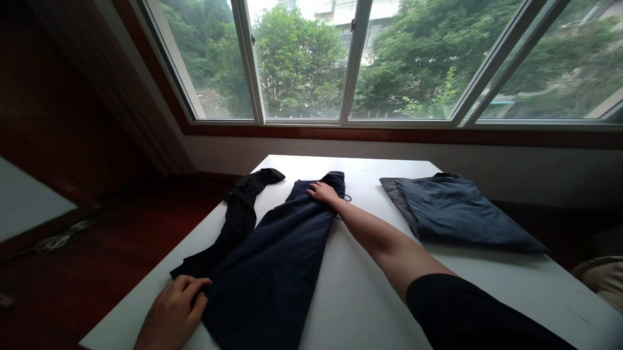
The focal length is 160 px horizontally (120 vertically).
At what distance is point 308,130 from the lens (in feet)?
4.908

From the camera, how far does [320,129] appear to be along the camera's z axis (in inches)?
57.80

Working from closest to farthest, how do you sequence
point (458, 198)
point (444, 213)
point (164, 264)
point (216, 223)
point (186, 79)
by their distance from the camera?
point (164, 264), point (216, 223), point (444, 213), point (458, 198), point (186, 79)

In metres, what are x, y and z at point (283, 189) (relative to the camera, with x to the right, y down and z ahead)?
(-0.119, 0.083, 0.662)

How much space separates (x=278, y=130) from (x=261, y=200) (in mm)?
1171

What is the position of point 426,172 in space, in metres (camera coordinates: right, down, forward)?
(0.538, -0.016, 0.866)

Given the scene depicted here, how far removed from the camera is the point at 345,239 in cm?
46.2

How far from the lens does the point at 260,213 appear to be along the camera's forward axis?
1.743 ft

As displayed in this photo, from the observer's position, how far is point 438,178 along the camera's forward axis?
0.679 m

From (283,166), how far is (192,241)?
1.947 ft

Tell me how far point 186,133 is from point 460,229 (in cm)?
214.5

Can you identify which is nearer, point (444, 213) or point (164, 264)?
point (164, 264)

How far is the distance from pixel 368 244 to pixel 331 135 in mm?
1364

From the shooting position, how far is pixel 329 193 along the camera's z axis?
1.895 ft

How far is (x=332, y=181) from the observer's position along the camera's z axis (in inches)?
26.72

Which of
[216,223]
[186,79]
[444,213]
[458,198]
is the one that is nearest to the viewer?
[216,223]

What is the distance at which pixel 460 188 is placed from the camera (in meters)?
0.643

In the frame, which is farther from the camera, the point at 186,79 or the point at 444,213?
the point at 186,79

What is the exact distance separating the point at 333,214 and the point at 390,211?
8.67 inches

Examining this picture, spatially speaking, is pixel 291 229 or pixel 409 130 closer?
pixel 291 229

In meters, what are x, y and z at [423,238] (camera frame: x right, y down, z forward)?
(0.284, 0.220, 0.467)

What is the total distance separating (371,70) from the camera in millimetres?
7694

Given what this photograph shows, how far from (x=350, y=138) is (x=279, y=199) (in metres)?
1.214
